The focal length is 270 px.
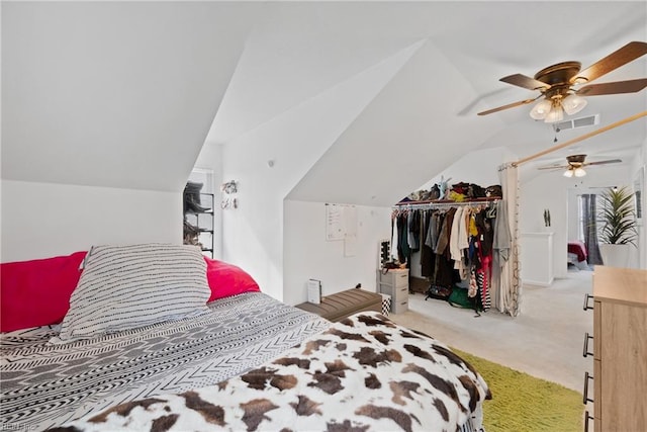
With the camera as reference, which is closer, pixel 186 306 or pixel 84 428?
pixel 84 428

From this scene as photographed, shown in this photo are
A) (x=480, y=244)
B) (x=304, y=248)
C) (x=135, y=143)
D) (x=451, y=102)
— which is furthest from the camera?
(x=480, y=244)

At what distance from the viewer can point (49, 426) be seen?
723 millimetres

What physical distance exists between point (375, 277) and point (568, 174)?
3392 mm

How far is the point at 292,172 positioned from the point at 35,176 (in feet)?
6.04

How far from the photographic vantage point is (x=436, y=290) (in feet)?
14.5

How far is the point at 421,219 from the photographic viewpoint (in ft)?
14.9

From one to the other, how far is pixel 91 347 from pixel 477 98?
3.24 m

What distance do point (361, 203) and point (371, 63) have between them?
6.36 ft

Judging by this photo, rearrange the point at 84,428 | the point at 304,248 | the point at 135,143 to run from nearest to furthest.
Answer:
the point at 84,428 < the point at 135,143 < the point at 304,248

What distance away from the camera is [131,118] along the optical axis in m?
1.65

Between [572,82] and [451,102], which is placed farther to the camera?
[451,102]

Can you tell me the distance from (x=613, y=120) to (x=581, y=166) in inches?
44.0

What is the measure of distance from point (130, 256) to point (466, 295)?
4.20 m

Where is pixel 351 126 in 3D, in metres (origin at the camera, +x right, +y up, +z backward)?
(0.24, 0.76, -2.32)

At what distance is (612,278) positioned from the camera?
1.36m

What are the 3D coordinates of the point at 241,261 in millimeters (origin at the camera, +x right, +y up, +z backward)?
(-1039, -574, -3436)

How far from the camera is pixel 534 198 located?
5.81m

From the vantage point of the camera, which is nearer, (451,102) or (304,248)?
(451,102)

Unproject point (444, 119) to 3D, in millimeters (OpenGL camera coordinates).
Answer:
(1214, 965, -2738)

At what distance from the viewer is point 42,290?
1389 millimetres

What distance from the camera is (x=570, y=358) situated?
2.49 m

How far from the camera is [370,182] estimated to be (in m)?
3.34
